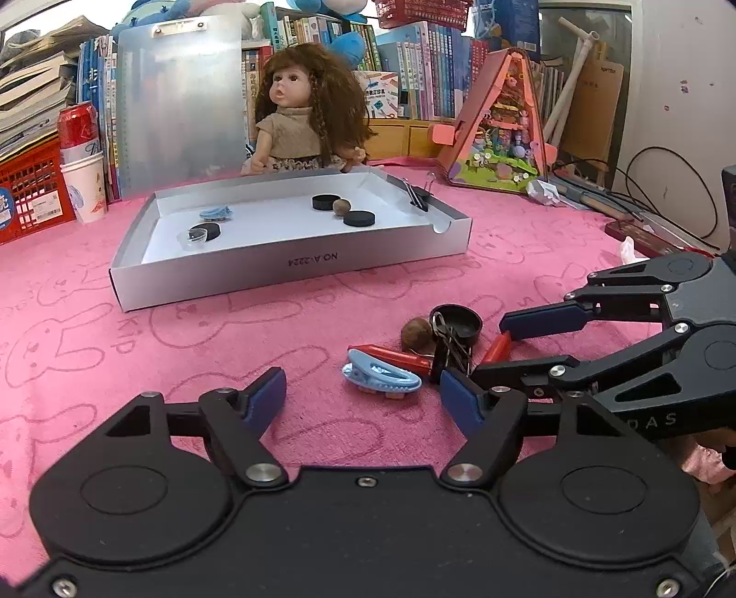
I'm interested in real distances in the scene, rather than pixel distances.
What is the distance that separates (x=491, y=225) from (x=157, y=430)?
39.2 cm

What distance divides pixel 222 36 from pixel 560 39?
83.8 centimetres

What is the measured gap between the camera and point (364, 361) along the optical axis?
16.8 centimetres

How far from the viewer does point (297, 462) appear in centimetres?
13.3

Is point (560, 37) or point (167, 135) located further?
point (560, 37)

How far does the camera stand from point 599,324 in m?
0.226

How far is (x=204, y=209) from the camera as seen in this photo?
0.388m

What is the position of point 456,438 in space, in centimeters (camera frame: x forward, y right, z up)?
(14.7, 4.2, -6.9)

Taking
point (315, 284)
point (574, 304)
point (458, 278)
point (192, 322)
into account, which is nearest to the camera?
point (574, 304)

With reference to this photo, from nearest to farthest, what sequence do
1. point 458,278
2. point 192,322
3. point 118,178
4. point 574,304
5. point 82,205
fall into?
point 574,304 < point 192,322 < point 458,278 < point 82,205 < point 118,178

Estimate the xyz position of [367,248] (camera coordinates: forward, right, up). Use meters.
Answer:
(0.265, 0.001, 0.032)

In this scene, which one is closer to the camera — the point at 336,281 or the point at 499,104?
the point at 336,281

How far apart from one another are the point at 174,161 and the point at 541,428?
59.4 cm

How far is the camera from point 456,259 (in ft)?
0.995

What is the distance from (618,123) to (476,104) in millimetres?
443

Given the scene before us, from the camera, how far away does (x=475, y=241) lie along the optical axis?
34.1 cm

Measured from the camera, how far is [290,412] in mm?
155

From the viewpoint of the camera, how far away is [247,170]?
0.465 meters

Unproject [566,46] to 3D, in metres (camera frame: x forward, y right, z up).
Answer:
(0.626, 0.535, 0.652)

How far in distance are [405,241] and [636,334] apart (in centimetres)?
21.3

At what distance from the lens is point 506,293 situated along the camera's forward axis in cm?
25.9

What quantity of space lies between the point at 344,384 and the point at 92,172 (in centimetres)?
48.5
